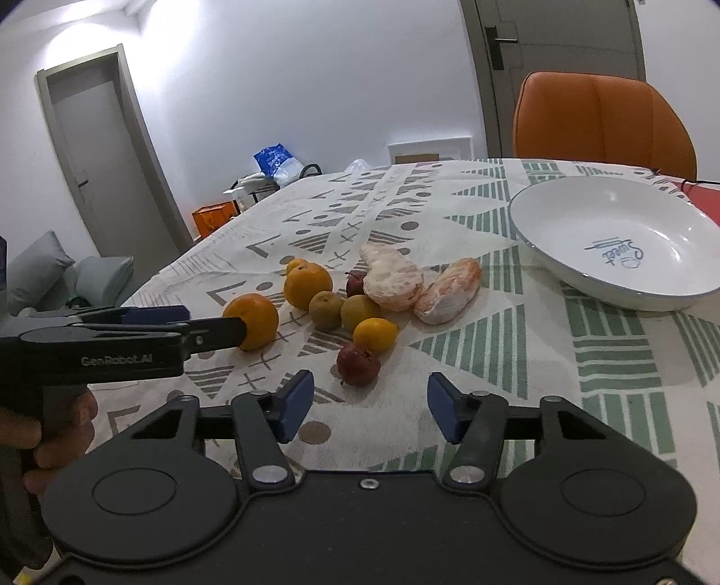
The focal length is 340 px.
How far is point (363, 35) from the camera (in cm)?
134.7
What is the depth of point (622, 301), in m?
0.161
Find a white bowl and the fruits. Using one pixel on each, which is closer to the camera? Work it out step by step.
White bowl: pixel (563, 216), depth ≈ 27.2 cm
Fruits: pixel (360, 311), depth ≈ 22.2 cm
Compare the depths: 22.2 < 27.2
Answer: fruits
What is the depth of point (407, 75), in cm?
142.6
